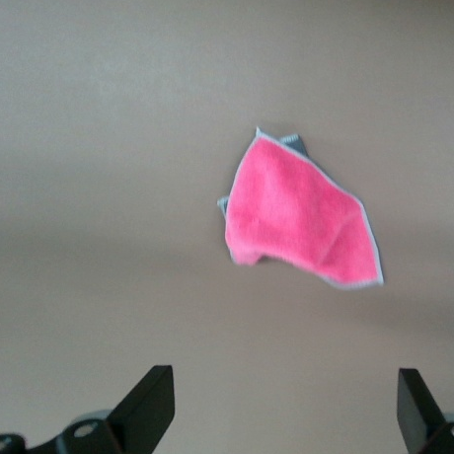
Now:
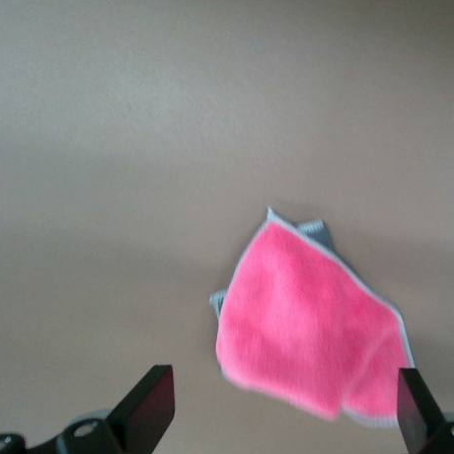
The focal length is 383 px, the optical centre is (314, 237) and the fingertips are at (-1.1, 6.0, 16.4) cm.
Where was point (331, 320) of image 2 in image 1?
[308, 203]
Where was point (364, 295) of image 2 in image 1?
[333, 188]
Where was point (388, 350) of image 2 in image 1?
[353, 228]
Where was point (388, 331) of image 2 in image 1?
[352, 213]
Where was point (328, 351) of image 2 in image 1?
[307, 223]
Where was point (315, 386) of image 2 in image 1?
[299, 245]
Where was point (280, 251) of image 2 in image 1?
[268, 158]
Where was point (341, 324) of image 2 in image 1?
[316, 206]
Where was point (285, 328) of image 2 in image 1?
[275, 211]
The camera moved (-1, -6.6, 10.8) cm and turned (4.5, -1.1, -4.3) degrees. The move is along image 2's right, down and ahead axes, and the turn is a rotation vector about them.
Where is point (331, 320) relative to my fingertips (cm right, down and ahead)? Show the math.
Same point in image 1: (308, 203)
Lens distortion: small
Corrected for the turn = (308, 203) rotated by (-4.5, 1.1, 4.3) degrees = (317, 233)
Disparity in y = 233 - 320 = -87 px
Pixels from centre = 233 - 237 = -4 px
Depth = (focal length * move down - pixels from centre * move ahead) / disparity = (383 * (-6.6) - (-4) * 10.8) / (-87) = (-2527.8 - (-43.2)) / (-87) = -2484.6 / (-87) = 28.6 cm
Right of the camera = (x - centre x) * depth / focal length = (331 - 314) * 28.6 / 383 = 1.3 cm
Down from the camera = (y - centre y) * depth / focal length = (320 - 237) * 28.6 / 383 = 6.2 cm
From the fingertips = (right, down, depth) - fingertips = (1.3, 6.2, 28.6) - (-1.1, 6.0, 16.4) = (2.4, 0.2, 12.2) cm
Between the fingers? no
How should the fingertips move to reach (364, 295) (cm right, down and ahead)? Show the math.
Same point in image 1: (333, 188)
Lens distortion: small
Corrected for the turn = (333, 188) rotated by (-4.5, 1.1, 4.3) degrees = (343, 220)
Disparity in y = 220 - 295 = -75 px
Pixels from centre = 220 - 237 = -17 px
Depth = (focal length * move down - pixels from centre * move ahead) / disparity = (383 * (-6.6) - (-17) * 10.8) / (-75) = (-2527.8 - (-183.6)) / (-75) = -2344.2 / (-75) = 31.3 cm
Right of the camera = (x - centre x) * depth / focal length = (364 - 314) * 31.3 / 383 = 4.1 cm
Down from the camera = (y - centre y) * depth / focal length = (295 - 237) * 31.3 / 383 = 4.7 cm
From the fingertips = (right, down, depth) - fingertips = (4.1, 4.7, 31.3) - (-1.1, 6.0, 16.4) = (5.2, -1.3, 14.9) cm
Between the fingers? no
